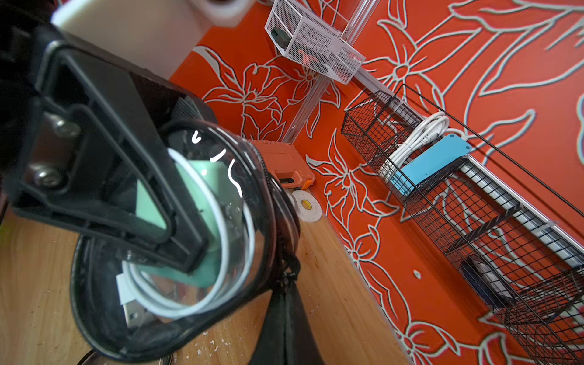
point [345, 262] depth value - 0.629 meters
camera-to-point [316, 220] distance - 0.689 meters
Euclidean point [512, 188]–point [281, 70] - 0.648 meters
depth of point [281, 70] - 0.683 meters
range to point [306, 245] - 0.595 meters
